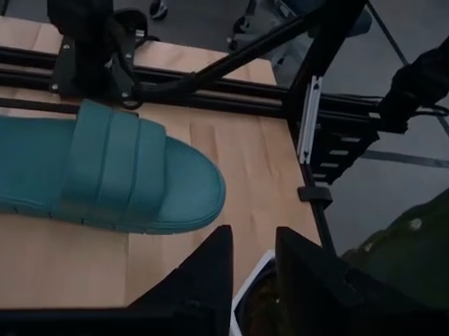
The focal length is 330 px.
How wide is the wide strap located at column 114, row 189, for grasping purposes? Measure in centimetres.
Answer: ~7.0 centimetres
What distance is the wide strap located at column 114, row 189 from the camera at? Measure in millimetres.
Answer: ~246 millimetres
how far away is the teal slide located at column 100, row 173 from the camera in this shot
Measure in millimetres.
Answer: ~242 millimetres
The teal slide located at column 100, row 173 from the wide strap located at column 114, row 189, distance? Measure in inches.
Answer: ~0.6 inches
